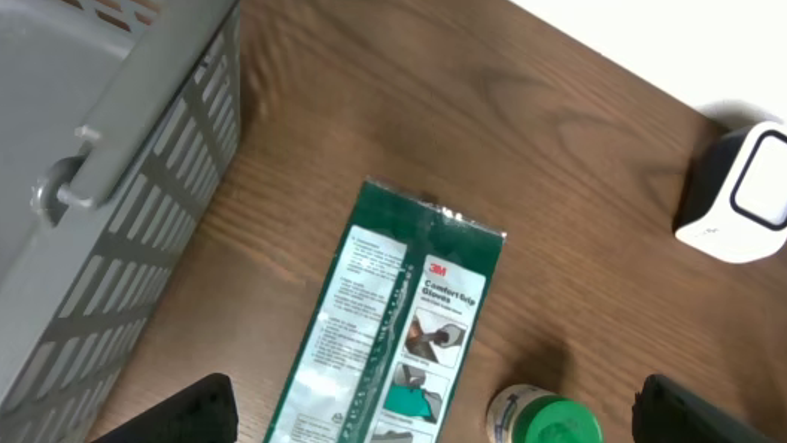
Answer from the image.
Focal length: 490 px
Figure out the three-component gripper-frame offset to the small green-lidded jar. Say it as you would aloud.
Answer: eight centimetres right, twenty-two centimetres down and nineteen centimetres forward
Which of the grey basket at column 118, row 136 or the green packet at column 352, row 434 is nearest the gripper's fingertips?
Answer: the grey basket
